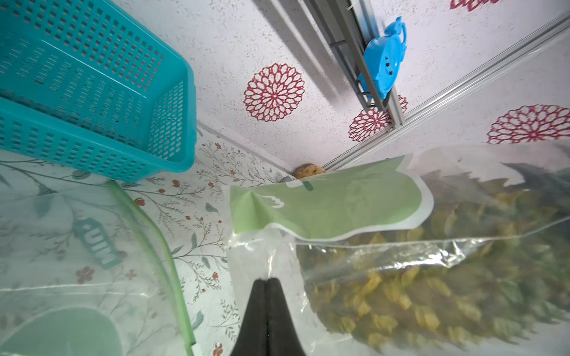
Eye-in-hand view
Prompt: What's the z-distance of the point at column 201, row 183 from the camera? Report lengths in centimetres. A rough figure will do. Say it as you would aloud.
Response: Forty centimetres.

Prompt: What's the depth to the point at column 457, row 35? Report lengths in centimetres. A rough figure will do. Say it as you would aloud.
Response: Fifty centimetres.

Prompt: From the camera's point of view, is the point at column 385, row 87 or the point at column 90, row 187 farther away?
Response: The point at column 385, row 87.

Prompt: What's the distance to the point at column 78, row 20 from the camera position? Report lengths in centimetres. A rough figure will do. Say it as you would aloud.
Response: Twenty-nine centimetres.

